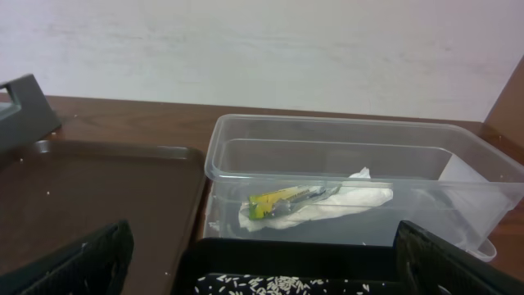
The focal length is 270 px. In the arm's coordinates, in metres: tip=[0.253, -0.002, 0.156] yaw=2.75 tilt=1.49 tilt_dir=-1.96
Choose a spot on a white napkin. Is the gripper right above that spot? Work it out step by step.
White napkin: pixel (354, 200)
Where the gripper would land: below the picture
Gap right in the picture ≈ 0.091 m
Gap up in the picture ≈ 0.131 m
Picture right, in the arm's axes = (cos(yaw), sin(yaw)) = (cos(2.75), sin(2.75)) = (-0.924, 0.382)
Picture up, in the arm's axes = (-sin(yaw), cos(yaw)) = (-0.382, -0.924)
Move = gap right × picture right + gap up × picture up = 0.091 × (-0.924, 0.382) + 0.131 × (-0.382, -0.924) = (-0.134, -0.086) m
Target = tip + move = (0.253, -0.002) + (-0.134, -0.086) = (0.119, -0.088) m
Distance to move = √((-0.134)² + (-0.086)²) = 0.159 m
Lined up (within 0.02 m)? 0.159 ≥ 0.02, so no
